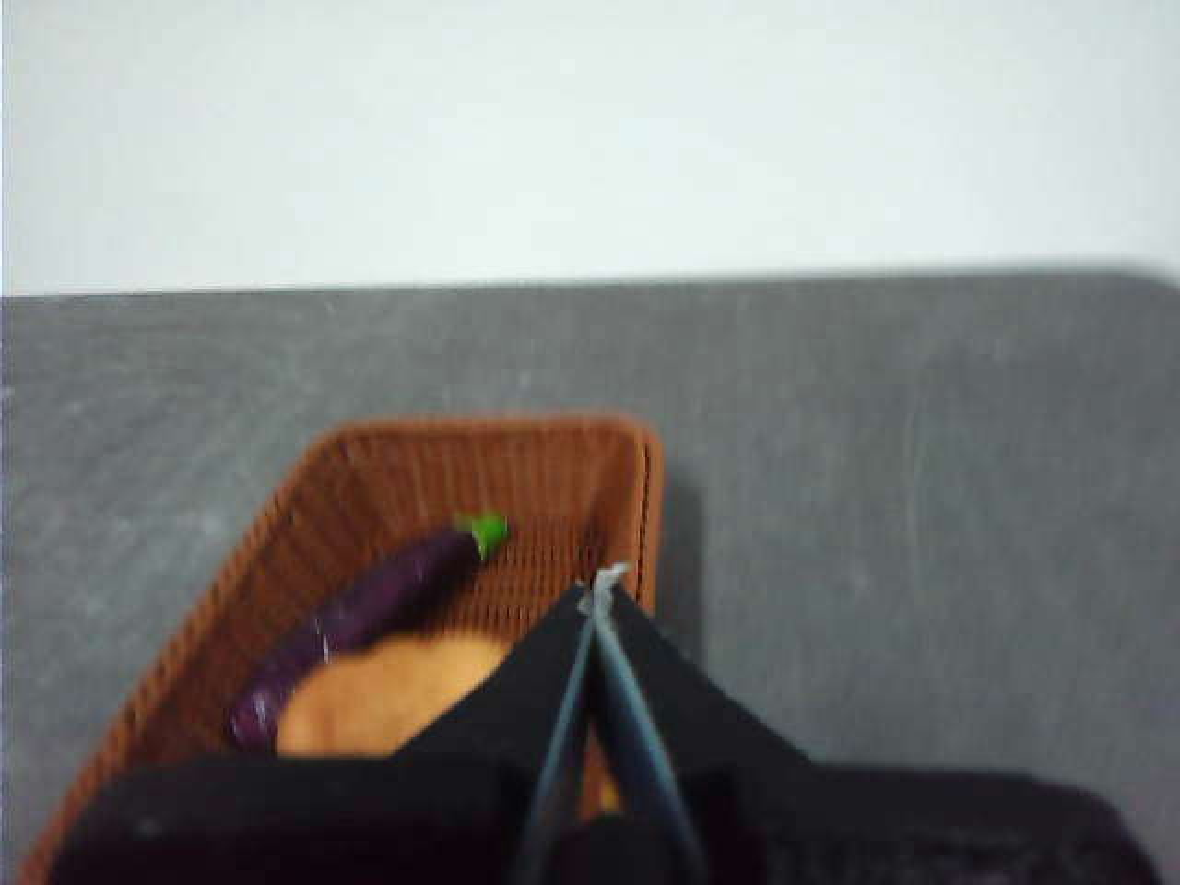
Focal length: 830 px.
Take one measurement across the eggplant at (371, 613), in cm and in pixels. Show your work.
Real size ≈ 16.7 cm
Opposite edges: (226, 731), (494, 514)
Apparent size = √((494 - 226)² + (731 - 514)²) = 345 px
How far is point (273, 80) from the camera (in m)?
0.702
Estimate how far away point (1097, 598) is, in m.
0.410
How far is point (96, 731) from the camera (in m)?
0.381
